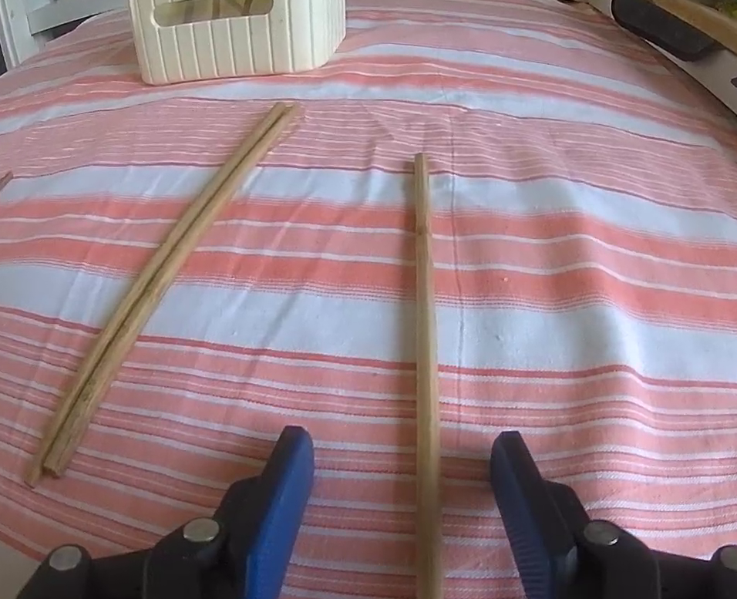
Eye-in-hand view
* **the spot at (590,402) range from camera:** 12.8 centimeters
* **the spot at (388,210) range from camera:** 19.8 centimeters
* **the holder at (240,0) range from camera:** 27.5 centimeters
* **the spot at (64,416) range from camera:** 12.6 centimeters
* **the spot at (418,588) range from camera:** 9.6 centimeters
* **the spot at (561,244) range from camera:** 17.7 centimeters
